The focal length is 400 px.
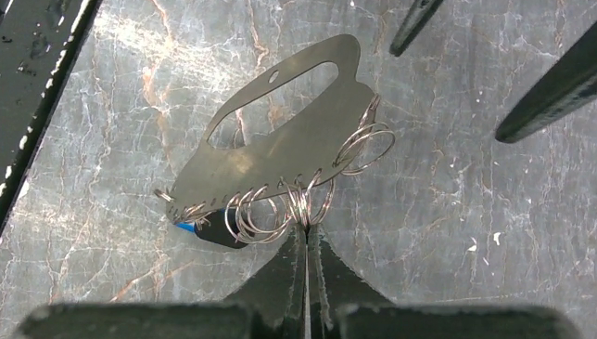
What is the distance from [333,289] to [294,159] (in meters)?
0.079

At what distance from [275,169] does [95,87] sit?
17.5 cm

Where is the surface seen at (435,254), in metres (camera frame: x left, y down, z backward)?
(-0.112, 0.070, -0.323)

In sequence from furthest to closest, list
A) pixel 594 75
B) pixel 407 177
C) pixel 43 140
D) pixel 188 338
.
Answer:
pixel 407 177 → pixel 43 140 → pixel 594 75 → pixel 188 338

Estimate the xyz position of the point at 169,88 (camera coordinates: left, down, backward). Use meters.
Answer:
(0.089, -0.056, -0.282)

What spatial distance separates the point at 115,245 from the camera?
0.271 m

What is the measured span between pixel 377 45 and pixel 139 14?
0.575 feet

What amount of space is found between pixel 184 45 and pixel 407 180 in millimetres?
195

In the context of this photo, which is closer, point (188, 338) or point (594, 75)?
point (188, 338)

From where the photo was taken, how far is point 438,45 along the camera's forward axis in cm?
32.9

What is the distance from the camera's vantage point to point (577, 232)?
1.165ft

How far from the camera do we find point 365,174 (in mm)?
312

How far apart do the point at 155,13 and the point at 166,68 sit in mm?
38

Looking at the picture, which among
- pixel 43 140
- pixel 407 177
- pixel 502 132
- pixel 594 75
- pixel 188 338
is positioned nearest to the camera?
pixel 188 338

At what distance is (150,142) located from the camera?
0.279 meters

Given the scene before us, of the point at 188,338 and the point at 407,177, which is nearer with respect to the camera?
the point at 188,338

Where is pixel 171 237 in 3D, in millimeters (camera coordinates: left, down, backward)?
(88, 47, -279)

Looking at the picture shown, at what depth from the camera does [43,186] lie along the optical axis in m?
0.263

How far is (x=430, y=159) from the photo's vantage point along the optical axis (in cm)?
32.5

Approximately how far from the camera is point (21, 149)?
0.859 ft

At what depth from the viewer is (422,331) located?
0.032m

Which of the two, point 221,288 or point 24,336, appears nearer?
point 24,336

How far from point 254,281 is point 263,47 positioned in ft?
0.776
